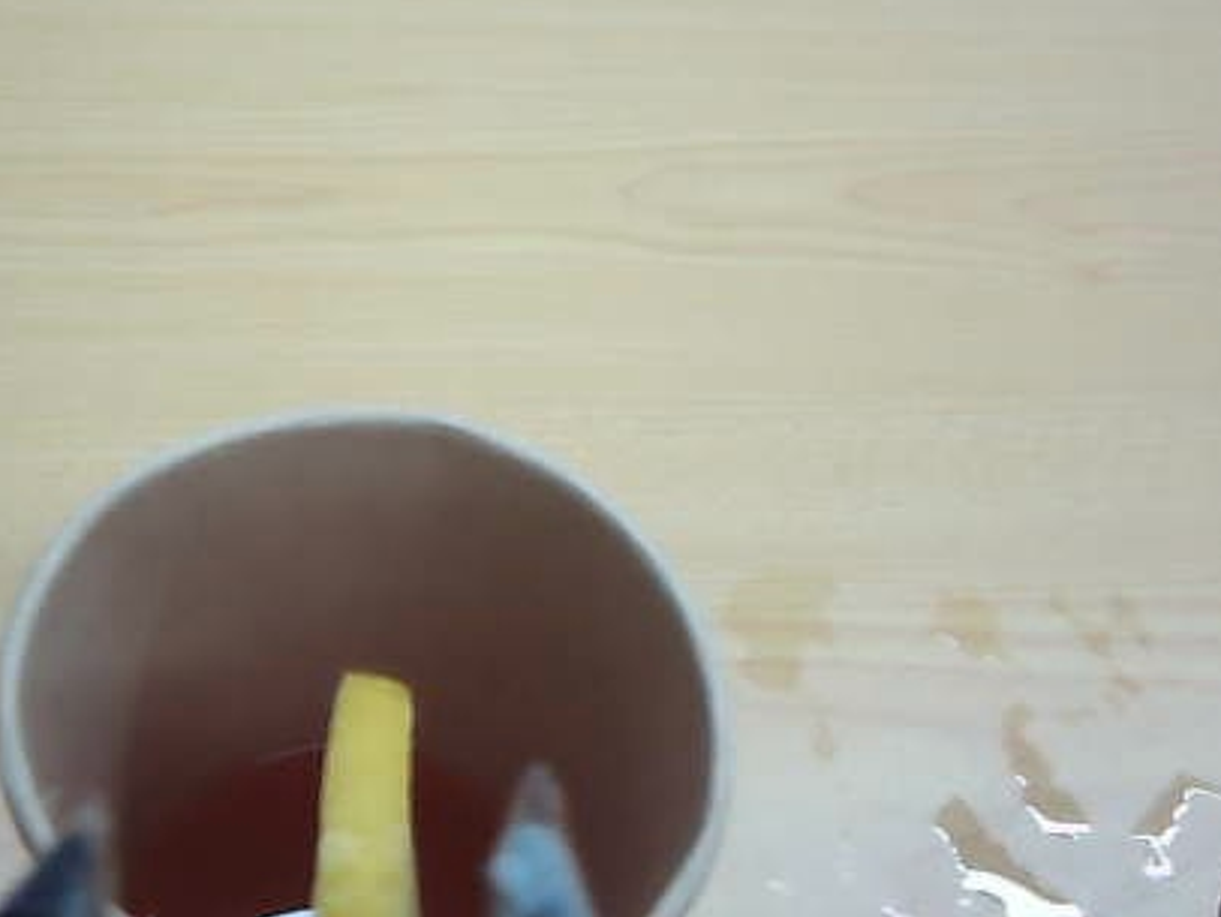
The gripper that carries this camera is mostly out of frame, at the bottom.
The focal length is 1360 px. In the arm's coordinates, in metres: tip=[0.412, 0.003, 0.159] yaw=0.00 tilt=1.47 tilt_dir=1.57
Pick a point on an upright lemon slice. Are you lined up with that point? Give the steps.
Upright lemon slice: pixel (365, 867)
Spot straight below the gripper: (292, 893)
Gap right in the image ≈ 0.005 m
Gap up in the image ≈ 0.001 m
Image right, in the arm's axes = (cos(yaw), sin(yaw)) = (cos(0.00), sin(0.00)) = (1.000, 0.000)
Image up, in the arm's axes = (-sin(yaw), cos(yaw)) = (0.000, 1.000)
Move = gap right × image right + gap up × image up = 0.005 × (1.000, 0.000) + 0.001 × (0.000, 1.000) = (0.005, 0.001) m
Target = tip + move = (0.412, 0.003) + (0.005, 0.001) = (0.417, 0.004) m
Distance to move = √(0.005² + 0.001²) = 0.005 m
Lined up (within 0.02 m)? 0.005 < 0.02, so yes
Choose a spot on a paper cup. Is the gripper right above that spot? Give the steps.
Paper cup: pixel (356, 527)
Spot straight below the gripper: (292, 893)
Gap right in the image ≈ 0.001 m
Gap up in the image ≈ 0.073 m
Image right, in the arm's axes = (cos(yaw), sin(yaw)) = (cos(0.00), sin(0.00)) = (1.000, 0.000)
Image up, in the arm's axes = (-sin(yaw), cos(yaw)) = (0.000, 1.000)
Move = gap right × image right + gap up × image up = 0.001 × (1.000, 0.000) + 0.073 × (0.000, 1.000) = (0.001, 0.073) m
Target = tip + move = (0.412, 0.003) + (0.001, 0.073) = (0.413, 0.076) m
Distance to move = √(0.001² + 0.073²) = 0.073 m
Lined up (within 0.02 m)? 0.073 ≥ 0.02, so no
